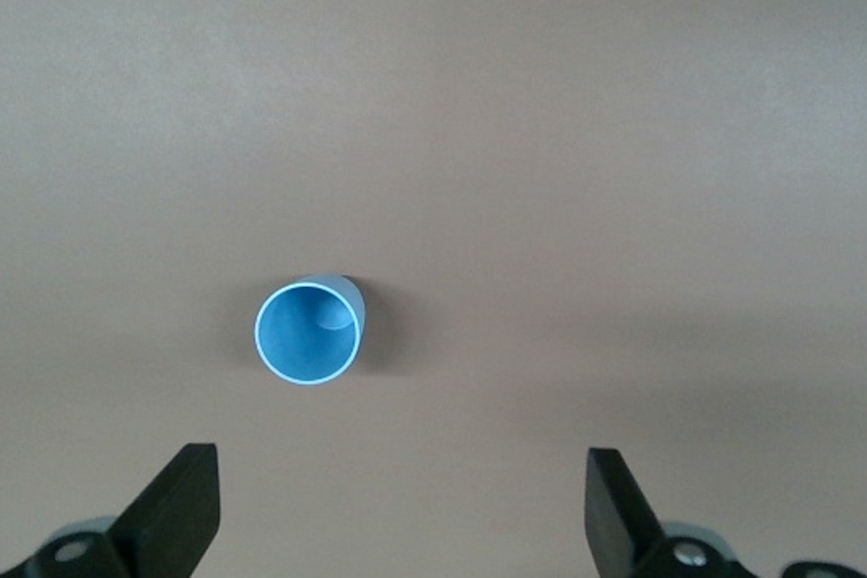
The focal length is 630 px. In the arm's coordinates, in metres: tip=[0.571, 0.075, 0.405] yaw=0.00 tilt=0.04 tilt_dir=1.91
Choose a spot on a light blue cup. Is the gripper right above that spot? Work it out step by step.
Light blue cup: at (309, 323)
Where the gripper would land: (440, 264)
Offset right in the picture ~ -0.116 m
Offset up in the picture ~ -0.049 m
Picture right, in the arm's axes = (cos(yaw), sin(yaw)) = (cos(0.00), sin(0.00)) = (1.000, 0.000)
Picture up, in the arm's axes = (-sin(yaw), cos(yaw)) = (0.000, 1.000)
Move = offset right * picture right + offset up * picture up = -0.116 * (1.000, 0.000) + (-0.049) * (0.000, 1.000) = (-0.116, -0.049) m
Goal = tip + move = (0.571, 0.075) + (-0.116, -0.049) = (0.455, 0.026) m
Distance to move = sqrt((-0.116)**2 + (-0.049)**2) = 0.126 m
Lined up (within 0.02 m)? 0.126 >= 0.02, so no
